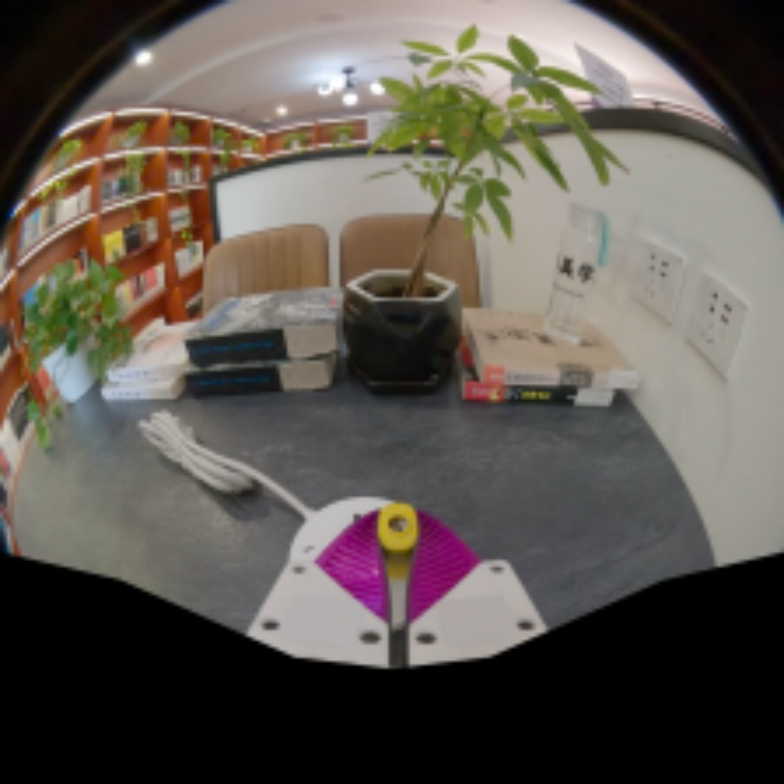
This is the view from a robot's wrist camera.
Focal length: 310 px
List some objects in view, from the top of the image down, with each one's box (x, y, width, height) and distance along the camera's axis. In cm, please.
- potted green plant: [329, 126, 25, 21]; 321.0 cm
- potted green plant: [284, 130, 28, 24]; 319.5 cm
- clear glass bottle: [546, 203, 60, 140]; 28.8 cm
- brown chair: [340, 214, 140, 94]; 80.4 cm
- brown chair: [203, 224, 126, 88]; 77.2 cm
- thick book: [186, 287, 157, 81]; 33.0 cm
- thick book: [462, 308, 178, 80]; 34.9 cm
- thick book: [108, 318, 84, 67]; 37.8 cm
- thick book: [458, 340, 158, 66]; 33.8 cm
- thick book: [186, 354, 150, 42]; 35.5 cm
- thick book: [102, 374, 84, 25]; 35.3 cm
- white coiled cable: [140, 413, 172, 105]; 25.1 cm

